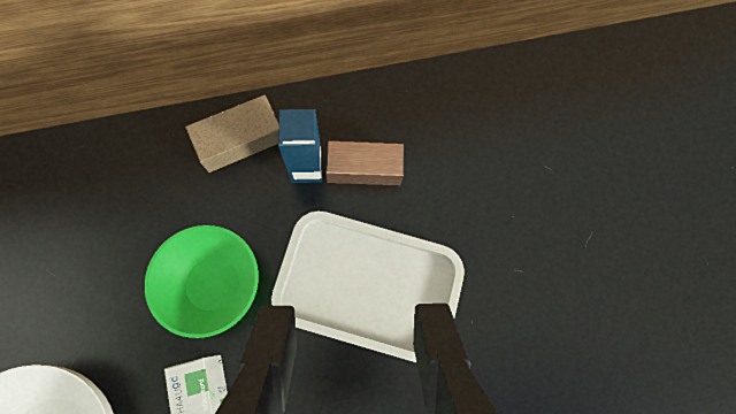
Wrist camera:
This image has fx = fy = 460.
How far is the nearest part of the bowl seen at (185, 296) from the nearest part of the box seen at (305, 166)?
62 millimetres

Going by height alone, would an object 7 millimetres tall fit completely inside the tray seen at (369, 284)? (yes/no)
Yes

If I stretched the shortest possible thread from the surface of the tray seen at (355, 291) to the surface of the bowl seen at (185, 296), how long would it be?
14 millimetres

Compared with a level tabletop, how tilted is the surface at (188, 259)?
54 degrees

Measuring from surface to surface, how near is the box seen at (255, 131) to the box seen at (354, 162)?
39 millimetres

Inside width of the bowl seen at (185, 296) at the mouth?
76 millimetres

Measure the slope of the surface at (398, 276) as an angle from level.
0 degrees

